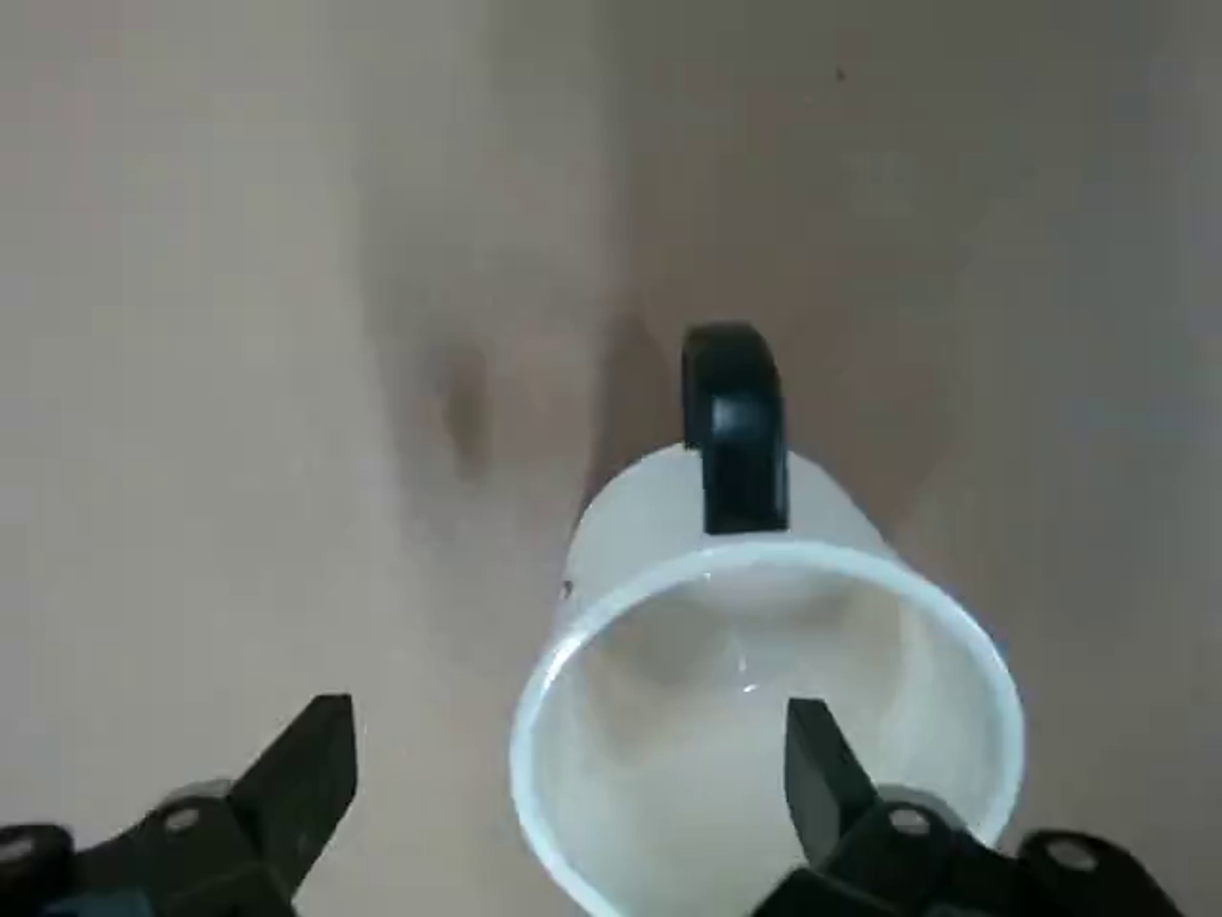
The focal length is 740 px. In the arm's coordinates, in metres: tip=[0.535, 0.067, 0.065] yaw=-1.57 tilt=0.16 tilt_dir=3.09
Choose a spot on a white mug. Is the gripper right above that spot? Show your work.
White mug: pixel (764, 707)
Going straight down, the gripper lands at: (591, 575)
Offset right in the image: about 0.050 m
Offset up in the image: about -0.034 m
Image right, in the arm's axes = (cos(yaw), sin(yaw)) = (cos(-1.57), sin(-1.57)) = (0.001, -1.000)
Image up, in the arm's axes = (-sin(yaw), cos(yaw)) = (1.000, 0.001)
Move = offset right * image right + offset up * image up = 0.050 * (0.001, -1.000) + (-0.034) * (1.000, 0.001) = (-0.034, -0.050) m
Goal = tip + move = (0.535, 0.067) + (-0.034, -0.050) = (0.501, 0.017) m
Length of the move = sqrt((-0.034)^2 + (-0.050)^2) = 0.060 m
Lined up (within 0.02 m)? 0.060 >= 0.02, so no
